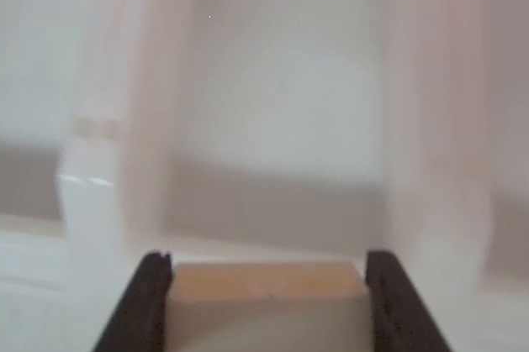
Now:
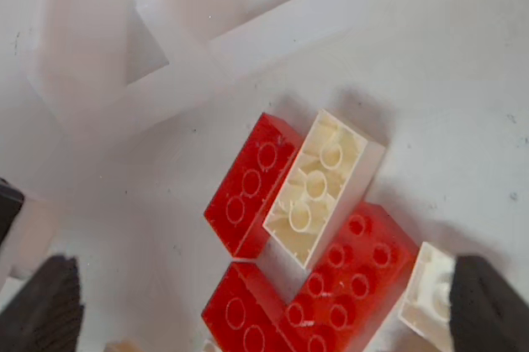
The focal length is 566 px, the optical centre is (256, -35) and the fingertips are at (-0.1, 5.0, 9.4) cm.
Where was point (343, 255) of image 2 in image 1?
out of view
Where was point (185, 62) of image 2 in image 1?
[83, 248]
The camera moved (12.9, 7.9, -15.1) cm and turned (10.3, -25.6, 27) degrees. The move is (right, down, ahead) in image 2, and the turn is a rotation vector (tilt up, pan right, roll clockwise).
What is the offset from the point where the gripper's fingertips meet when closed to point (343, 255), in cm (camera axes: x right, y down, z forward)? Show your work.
Same point in image 1: out of view, so can't triangulate
Estimated depth ≈ 25.6 cm
Right of the camera ≈ 4.0 cm
Down from the camera ≈ 12.3 cm
Offset = (right, down, depth) − fingertips = (4.0, 12.3, 25.6) − (-0.1, 5.0, 9.4) = (4.1, 7.3, 16.2) cm
Would the fingertips close on that exact spot? no
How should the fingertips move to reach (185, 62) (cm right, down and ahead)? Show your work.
Same point in image 1: (83, 248)
Lens distortion: small
With the camera's turn undone = (83, 248) rotated by (-10.3, 25.6, -27) degrees = (523, 388)
Parallax in x = 523 − 185 = 338 px
Pixels from centre = 523 − 256 = 267 px
Depth = (focal length × move right − pixels from centre × move ahead) / parallax = (566 × 12.9 − 267 × (-15.1)) / 338 = (7301.4 − (-4031.7)) / 338 = 11333.1 / 338 = 33.5 cm
Right of the camera ≈ -4.2 cm
Down from the camera ≈ 5.4 cm
Offset = (right, down, depth) − fingertips = (-4.2, 5.4, 33.5) − (-0.1, 5.0, 9.4) = (-4.1, 0.4, 24.1) cm
Would the fingertips close on that exact spot? no
